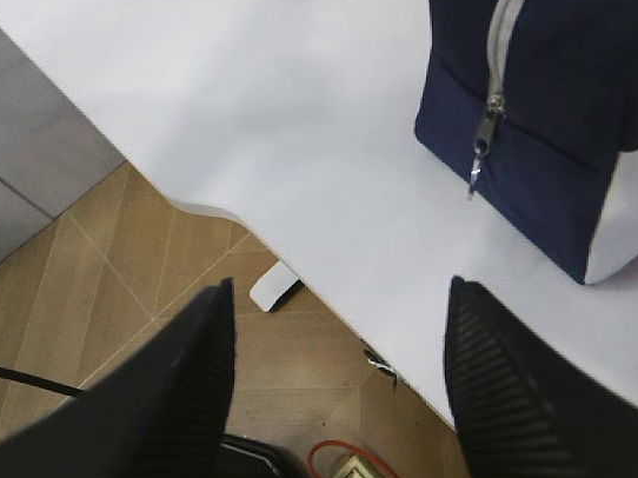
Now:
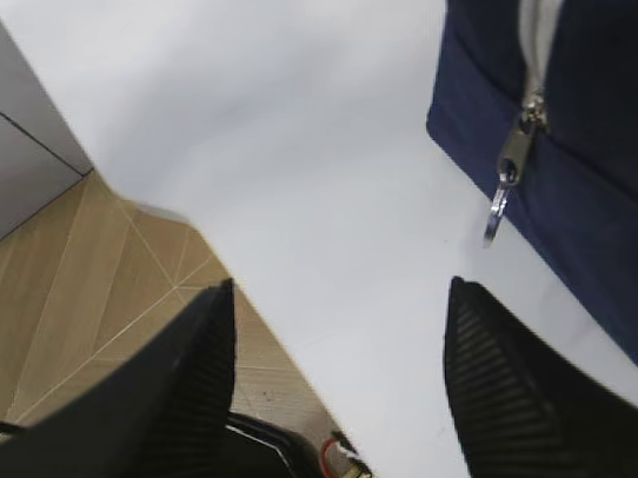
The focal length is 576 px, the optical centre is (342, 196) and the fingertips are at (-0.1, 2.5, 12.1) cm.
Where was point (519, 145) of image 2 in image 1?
[487, 128]
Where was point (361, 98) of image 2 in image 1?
[360, 116]
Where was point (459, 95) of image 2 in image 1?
[441, 102]
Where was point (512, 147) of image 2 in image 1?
[482, 130]
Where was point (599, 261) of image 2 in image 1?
[544, 202]
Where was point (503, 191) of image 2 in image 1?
[478, 161]
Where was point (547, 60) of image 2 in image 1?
[504, 69]
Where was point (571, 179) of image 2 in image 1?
[522, 146]
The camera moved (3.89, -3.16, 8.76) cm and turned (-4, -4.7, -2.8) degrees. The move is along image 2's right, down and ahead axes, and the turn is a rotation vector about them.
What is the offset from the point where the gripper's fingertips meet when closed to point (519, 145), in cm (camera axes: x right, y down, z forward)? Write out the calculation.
In image 1: (487, 128)
Lens distortion: small
Corrected for the turn = (487, 128) rotated by (4, 4.7, 2.8) degrees = (545, 93)
Parallax in y = 93 − 145 = -52 px
Pixels from centre = 93 − 196 = -103 px
Depth = (focal length × move down − pixels from centre × move ahead) / parallax = (576 × (-3.16) − (-103) × 8.76) / (-52) = (-1820.16 − (-902.28)) / (-52) = -917.88 / (-52) = 17.7 cm
Right of the camera = (x − centre x) × depth / focal length = (519 − 342) × 17.7 / 576 = 5.4 cm
Down from the camera = (y − centre y) × depth / focal length = (145 − 196) × 17.7 / 576 = -1.6 cm
Offset = (right, down, depth) − fingertips = (5.4, -1.6, 17.7) − (-0.1, 2.5, 12.1) = (5.5, -4.1, 5.6) cm
Between the fingers? no
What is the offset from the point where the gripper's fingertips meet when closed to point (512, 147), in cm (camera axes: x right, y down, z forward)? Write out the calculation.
In image 1: (482, 130)
Lens distortion: small
Corrected for the turn = (482, 130) rotated by (4, 4.7, 2.8) degrees = (539, 95)
Parallax in y = 95 − 147 = -52 px
Pixels from centre = 95 − 196 = -101 px
Depth = (focal length × move down − pixels from centre × move ahead) / parallax = (576 × (-3.16) − (-101) × 8.76) / (-52) = (-1820.16 − (-884.76)) / (-52) = -935.4 / (-52) = 18.0 cm
Right of the camera = (x − centre x) × depth / focal length = (512 − 342) × 18.0 / 576 = 5.3 cm
Down from the camera = (y − centre y) × depth / focal length = (147 − 196) × 18.0 / 576 = -1.5 cm
Offset = (right, down, depth) − fingertips = (5.3, -1.5, 18.0) − (-0.1, 2.5, 12.1) = (5.4, -4.0, 5.9) cm
Between the fingers? no
